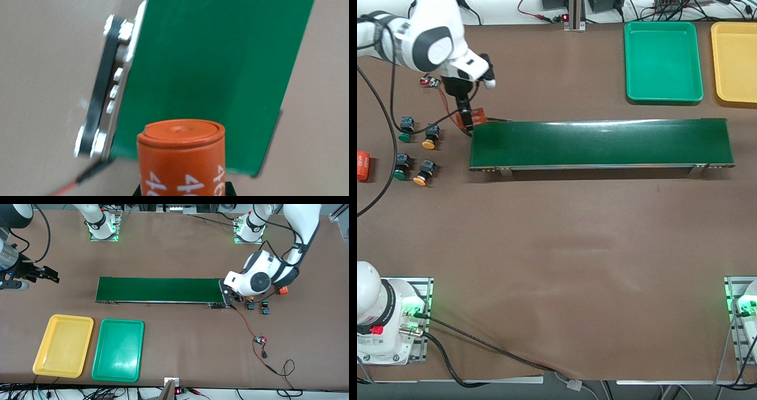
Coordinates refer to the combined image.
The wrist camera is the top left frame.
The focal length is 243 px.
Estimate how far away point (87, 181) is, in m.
0.275
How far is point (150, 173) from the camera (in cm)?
11.3
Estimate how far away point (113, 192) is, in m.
0.286
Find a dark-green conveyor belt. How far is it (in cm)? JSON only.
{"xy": [225, 43], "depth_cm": 21.5}
